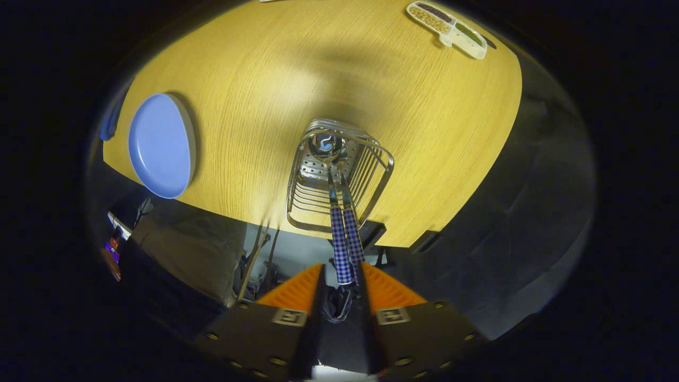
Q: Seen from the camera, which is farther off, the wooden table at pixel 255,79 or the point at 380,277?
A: The wooden table at pixel 255,79, it's more distant.
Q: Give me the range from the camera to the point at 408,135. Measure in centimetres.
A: The camera is 22.0 cm from the point at 408,135.
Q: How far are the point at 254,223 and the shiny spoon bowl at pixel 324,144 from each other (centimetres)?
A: It comes to 21.5 cm.
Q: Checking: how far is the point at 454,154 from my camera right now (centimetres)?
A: Its depth is about 24.8 cm.
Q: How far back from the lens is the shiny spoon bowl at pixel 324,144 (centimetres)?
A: 20.7 cm, roughly.
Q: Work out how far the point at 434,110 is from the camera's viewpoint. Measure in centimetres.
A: Close to 19.4 cm.
